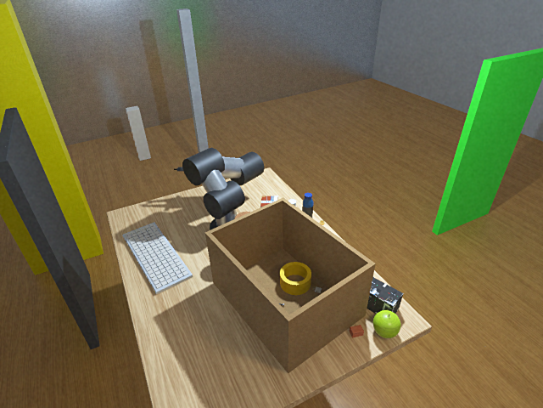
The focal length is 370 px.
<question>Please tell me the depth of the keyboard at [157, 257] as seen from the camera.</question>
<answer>1.31 m</answer>
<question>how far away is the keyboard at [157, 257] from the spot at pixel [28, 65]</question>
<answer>1.25 m</answer>
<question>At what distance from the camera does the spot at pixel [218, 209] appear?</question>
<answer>1.31 m</answer>
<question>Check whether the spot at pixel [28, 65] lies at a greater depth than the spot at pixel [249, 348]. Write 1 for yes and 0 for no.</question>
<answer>1</answer>
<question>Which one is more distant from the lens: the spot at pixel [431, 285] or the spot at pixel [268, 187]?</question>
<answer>the spot at pixel [431, 285]</answer>
